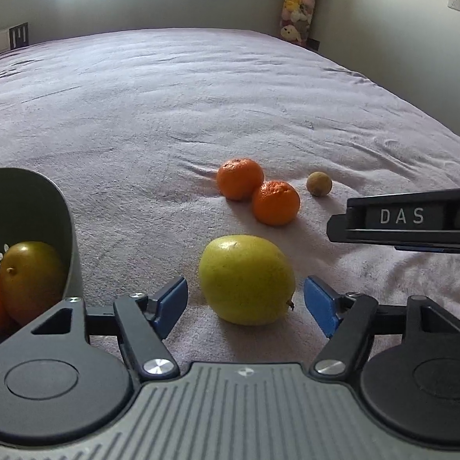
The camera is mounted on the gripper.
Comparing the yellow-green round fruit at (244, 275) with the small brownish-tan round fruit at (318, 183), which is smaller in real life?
the small brownish-tan round fruit
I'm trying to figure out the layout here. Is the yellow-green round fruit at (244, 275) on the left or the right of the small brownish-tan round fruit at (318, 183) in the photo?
left
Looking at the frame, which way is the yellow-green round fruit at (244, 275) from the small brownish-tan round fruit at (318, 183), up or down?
down
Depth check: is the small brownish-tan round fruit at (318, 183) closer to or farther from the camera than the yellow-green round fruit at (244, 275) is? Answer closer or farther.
farther
